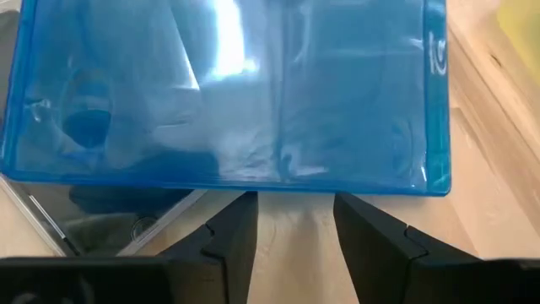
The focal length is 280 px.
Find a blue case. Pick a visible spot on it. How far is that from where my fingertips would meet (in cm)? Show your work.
Where the fingertips would meet: pixel (298, 200), depth ~ 10.9 cm
Blue case: pixel (242, 94), depth ~ 11.3 cm
Forward = object depth - fingertip depth = 11.3 - 10.9 = 0.4 cm
Right of the fingertips ~ -2.2 cm
Down from the fingertips ~ -4.3 cm
Distance = sqrt(forward**2 + right**2 + down**2) = sqrt(0.4**2 + (-2.2)**2 + (-4.3)**2) = 4.8 cm
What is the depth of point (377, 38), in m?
0.123
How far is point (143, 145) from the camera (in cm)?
10.3
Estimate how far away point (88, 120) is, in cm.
10.2
